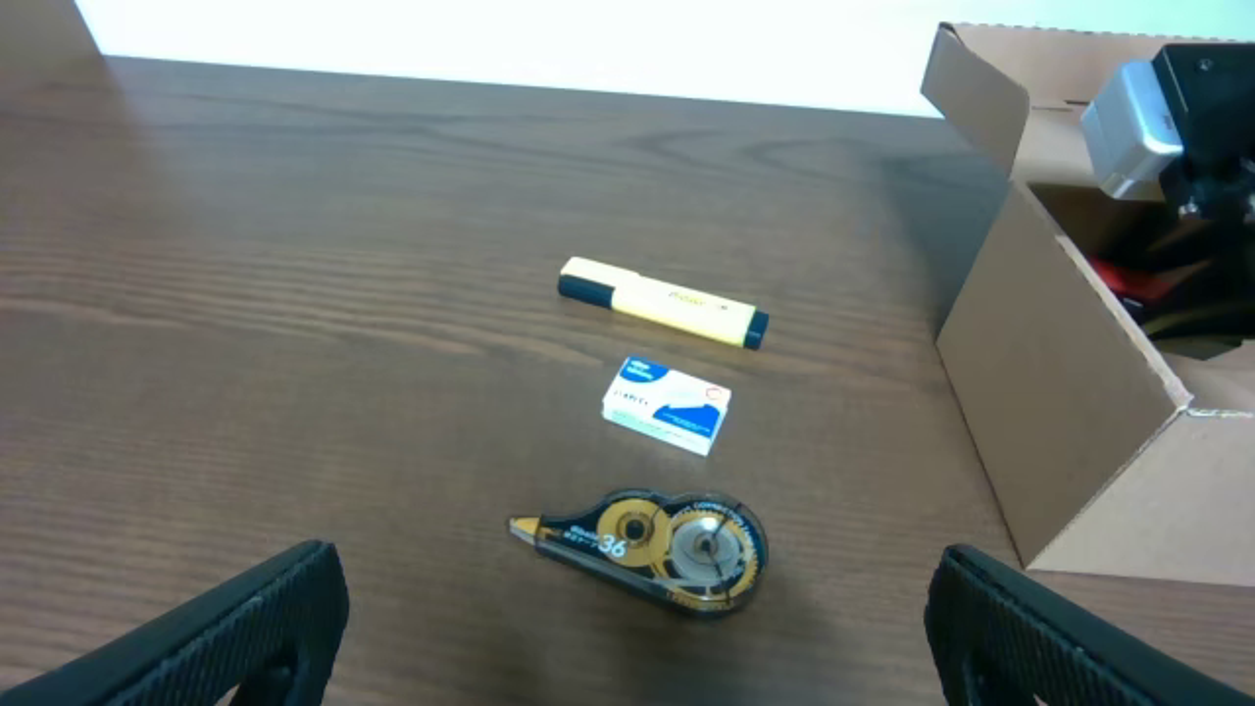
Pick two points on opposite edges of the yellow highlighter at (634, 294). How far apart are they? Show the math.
Real size ≈ 11.6 cm
Opposite edges: (559, 273), (763, 331)
Size in the image = √((763 − 559)² + (331 − 273)²) = 212 px
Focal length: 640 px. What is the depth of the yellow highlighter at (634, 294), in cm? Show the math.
Distance = focal length × real size ÷ size in the image = 640 × 11.6 ÷ 212 = 35.0 cm
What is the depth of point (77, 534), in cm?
24.4
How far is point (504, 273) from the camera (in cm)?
37.7
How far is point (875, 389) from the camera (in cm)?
32.1
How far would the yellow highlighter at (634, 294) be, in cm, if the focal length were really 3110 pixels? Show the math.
Distance = focal length × real size ÷ size in the image = 3110 × 11.6 ÷ 212 = 170.2 cm
